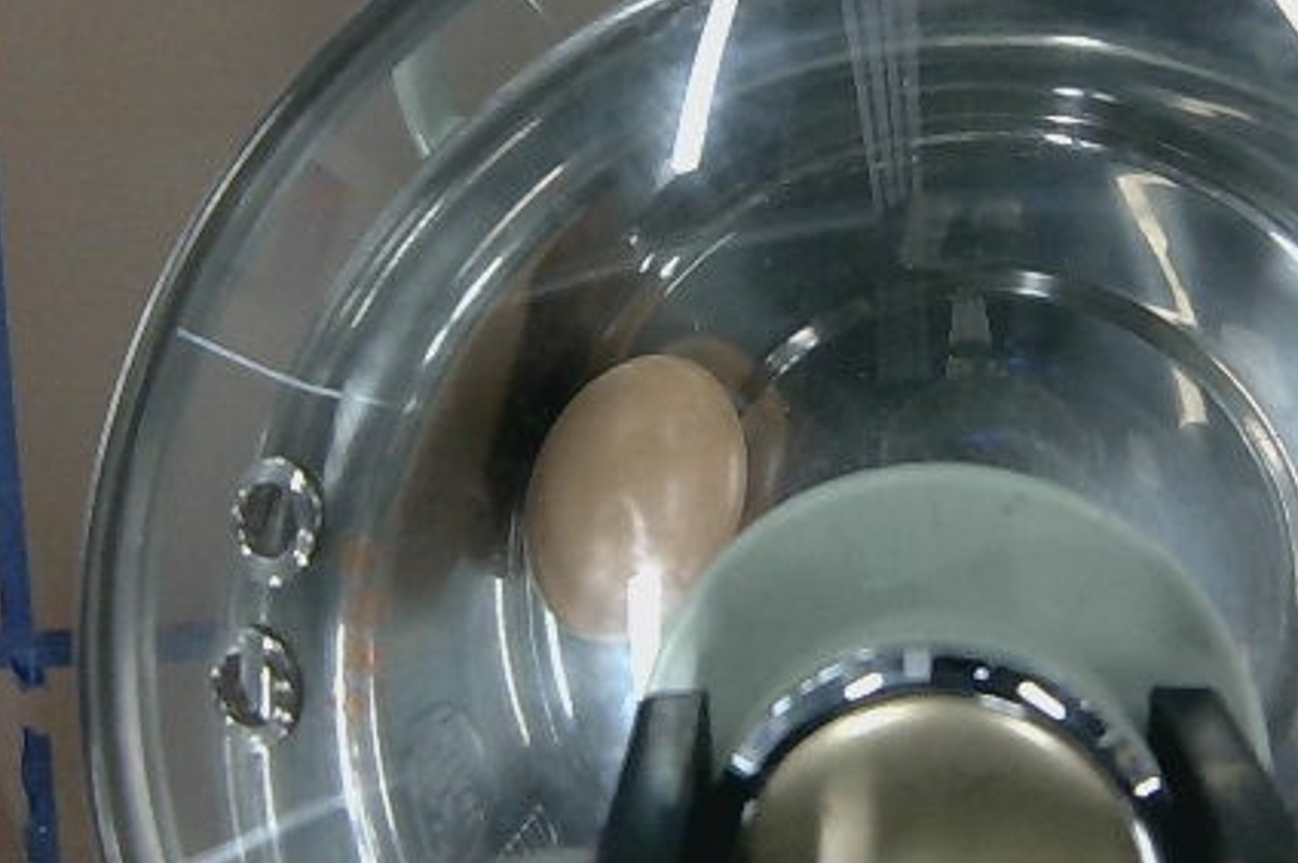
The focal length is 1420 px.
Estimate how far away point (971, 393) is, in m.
0.289
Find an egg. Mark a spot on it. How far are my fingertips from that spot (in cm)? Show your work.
Where the fingertips would meet: at (925, 769), depth ≈ 16.0 cm
Egg: at (641, 469), depth ≈ 27.6 cm
Ahead = object depth − fingertip depth = 27.6 − 16.0 = 11.6 cm
Right of the fingertips ≈ -4.6 cm
Down from the fingertips ≈ -1.6 cm
Total distance = √(ahead² + right² + down²) = √(11.6² + (-4.6)² + (-1.6)²) = 12.6 cm
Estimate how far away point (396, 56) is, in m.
0.213
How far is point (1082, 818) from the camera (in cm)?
13.2
